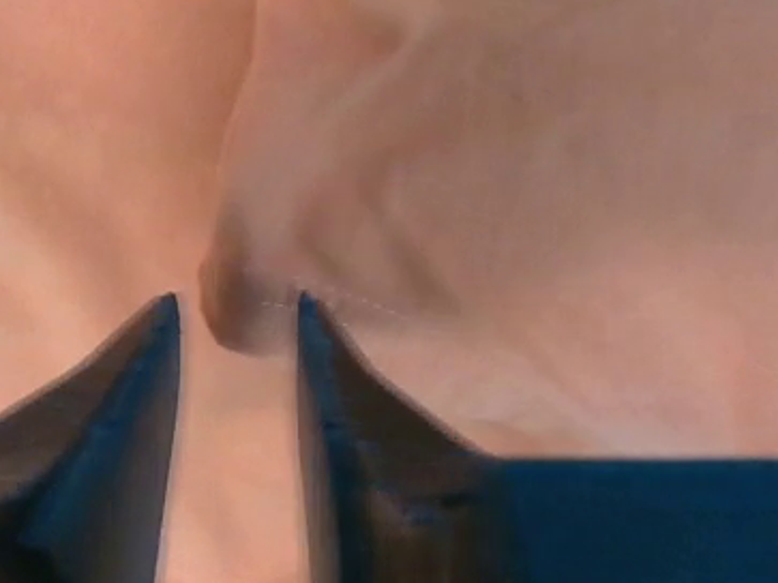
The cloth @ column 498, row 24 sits 2.7 inches from the gripper's fingertips.
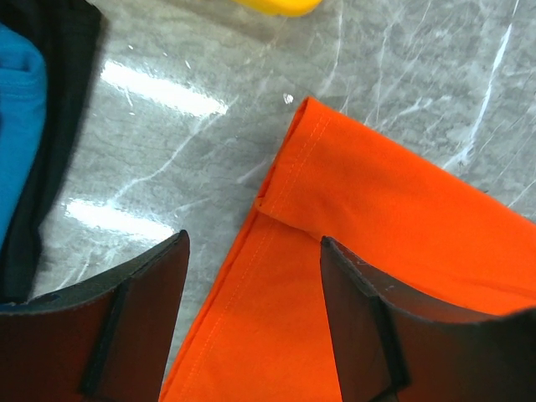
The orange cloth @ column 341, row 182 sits 4.3 inches from the gripper's fingertips.
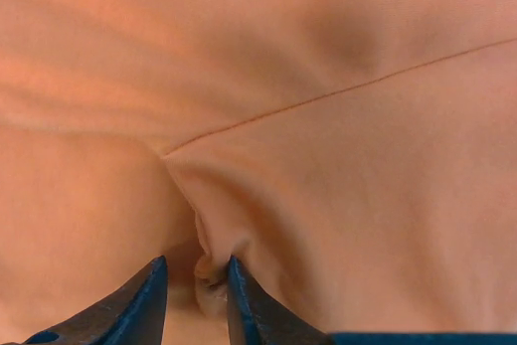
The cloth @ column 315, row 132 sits 2.7 inches from the gripper's fingertips.
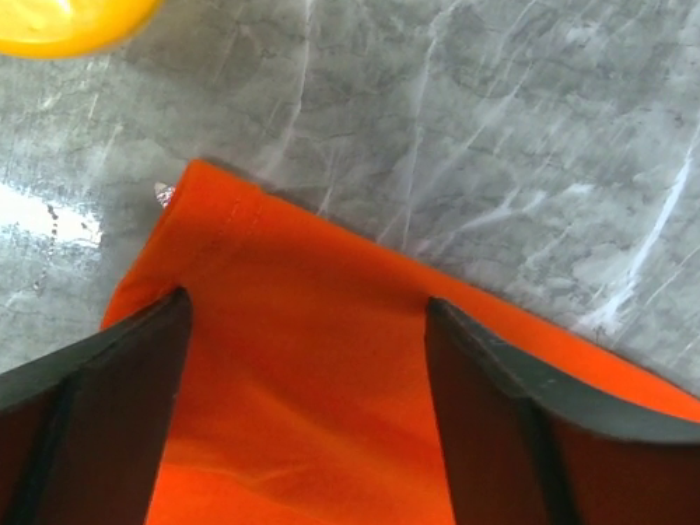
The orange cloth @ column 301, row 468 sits 2.4 inches from the gripper's fingertips.
